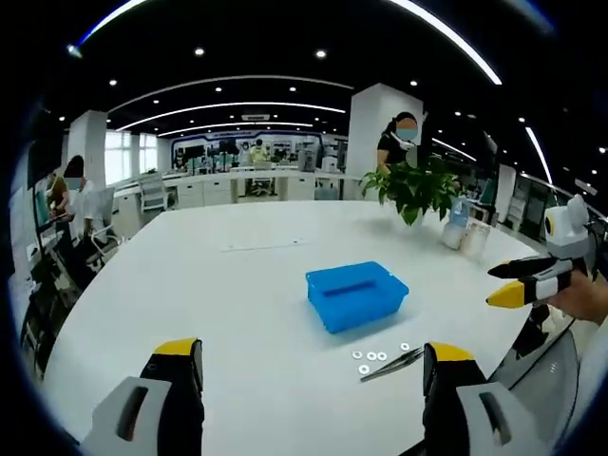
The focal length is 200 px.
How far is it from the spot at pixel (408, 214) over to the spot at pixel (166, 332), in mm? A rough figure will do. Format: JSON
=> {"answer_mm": 780}
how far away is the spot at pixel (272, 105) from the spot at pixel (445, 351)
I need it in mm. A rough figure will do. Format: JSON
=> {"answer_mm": 5753}
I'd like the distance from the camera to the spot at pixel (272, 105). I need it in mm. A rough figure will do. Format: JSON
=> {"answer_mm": 4274}
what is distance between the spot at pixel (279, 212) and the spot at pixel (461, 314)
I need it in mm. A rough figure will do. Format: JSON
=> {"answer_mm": 826}
